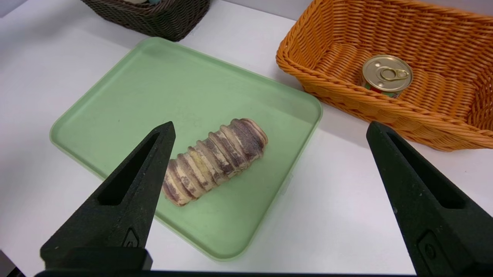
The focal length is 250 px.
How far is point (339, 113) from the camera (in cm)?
38.0
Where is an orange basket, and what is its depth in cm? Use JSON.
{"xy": [346, 31], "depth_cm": 41.7}
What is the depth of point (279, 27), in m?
0.49
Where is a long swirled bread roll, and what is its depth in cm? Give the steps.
Location: (223, 154)
Edges: (201, 141), (225, 181)
Apparent size = √((225 - 201)² + (181 - 141)²) = 47 px
Physical size ≈ 6.1 cm
Depth = focal length × physical size / apparent size = 250 × 6.1 / 47 = 32.4 cm
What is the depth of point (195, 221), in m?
0.32
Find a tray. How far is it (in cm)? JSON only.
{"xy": [168, 84], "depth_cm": 44.3}
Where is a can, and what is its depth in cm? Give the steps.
Location: (387, 72)
Edges: (362, 66), (410, 83)
Apparent size = √((410 - 362)² + (83 - 66)²) = 51 px
Physical size ≈ 6.6 cm
Depth = focal length × physical size / apparent size = 250 × 6.6 / 51 = 32.4 cm
